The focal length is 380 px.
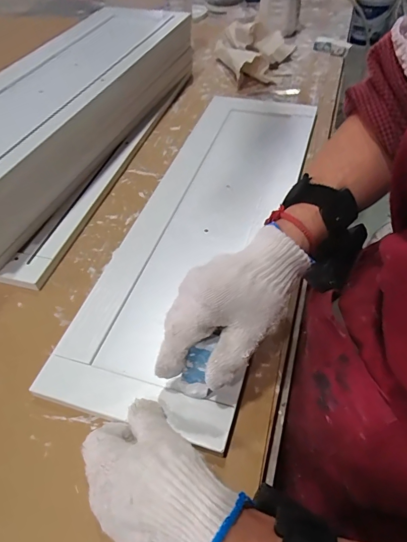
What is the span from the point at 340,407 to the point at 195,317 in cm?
13.1

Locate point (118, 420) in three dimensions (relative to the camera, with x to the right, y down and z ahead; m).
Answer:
(-0.072, 0.128, 0.304)

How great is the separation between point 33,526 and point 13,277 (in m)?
0.260

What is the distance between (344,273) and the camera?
14.00 inches

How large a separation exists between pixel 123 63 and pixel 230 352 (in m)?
0.504

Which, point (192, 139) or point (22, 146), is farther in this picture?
point (192, 139)

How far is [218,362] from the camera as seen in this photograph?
27.8cm

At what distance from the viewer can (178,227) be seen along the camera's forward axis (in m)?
0.483

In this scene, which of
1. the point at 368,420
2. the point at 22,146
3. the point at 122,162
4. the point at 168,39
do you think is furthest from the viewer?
the point at 168,39

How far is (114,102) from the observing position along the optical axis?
57.7 cm

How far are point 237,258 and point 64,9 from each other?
1.362 m

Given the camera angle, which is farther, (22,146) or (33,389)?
(22,146)

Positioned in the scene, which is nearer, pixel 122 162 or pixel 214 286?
pixel 214 286

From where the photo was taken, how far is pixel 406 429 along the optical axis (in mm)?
242

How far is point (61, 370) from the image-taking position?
13.24 inches

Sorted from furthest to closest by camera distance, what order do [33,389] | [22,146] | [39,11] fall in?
[39,11] → [22,146] → [33,389]

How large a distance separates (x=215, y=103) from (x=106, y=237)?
36.8cm

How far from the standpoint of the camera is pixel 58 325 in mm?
390

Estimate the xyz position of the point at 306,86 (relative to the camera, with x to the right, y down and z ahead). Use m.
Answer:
(0.191, -0.337, 0.762)

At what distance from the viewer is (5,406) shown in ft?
1.069

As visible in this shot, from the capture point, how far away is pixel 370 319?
29.8cm

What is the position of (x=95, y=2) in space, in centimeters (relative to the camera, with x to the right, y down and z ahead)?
(-34.0, -82.5, 128.8)
